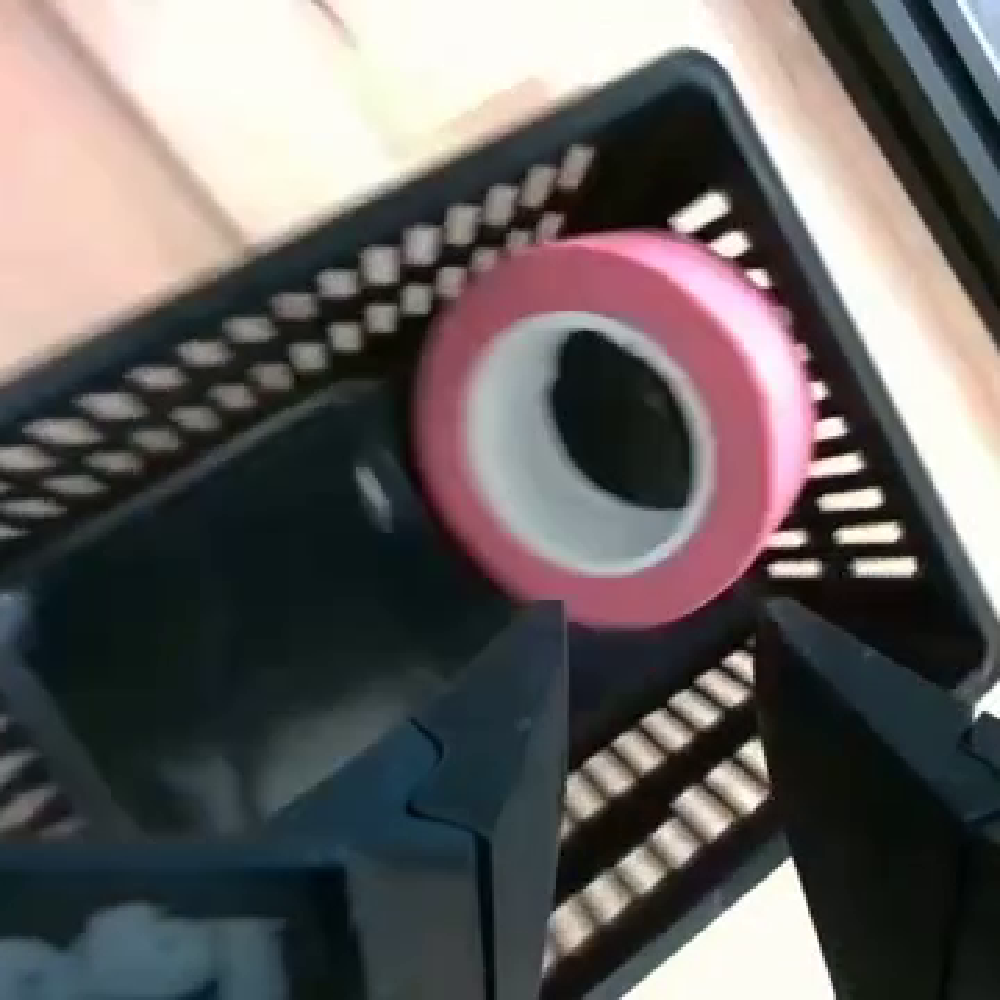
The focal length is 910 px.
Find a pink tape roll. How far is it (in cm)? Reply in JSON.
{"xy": [634, 565], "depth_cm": 14.3}
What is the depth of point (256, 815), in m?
0.163
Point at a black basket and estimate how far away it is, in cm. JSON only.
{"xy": [145, 531], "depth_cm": 15.7}
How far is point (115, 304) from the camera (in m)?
0.157
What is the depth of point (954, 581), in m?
0.146
